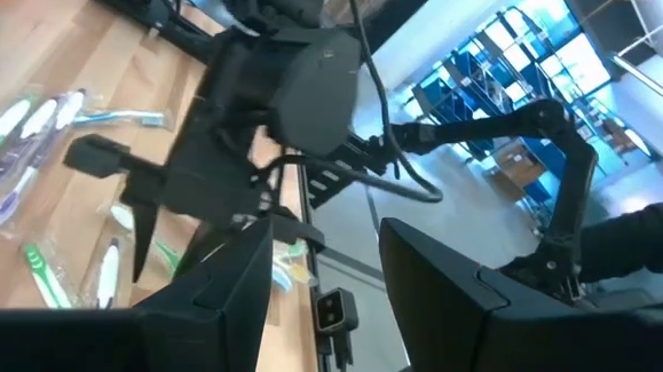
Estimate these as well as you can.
- how far sideways is the green toothbrush seen at 5,124 from the tool tip
[A] 11 in to the left
[B] 11 in to the right
- [A] 11 in to the left
- Looking down the gripper's axis, how far ahead of the tips is the green toothbrush seen at 5,124?
[A] 9 in
[B] 17 in
- [A] 9 in
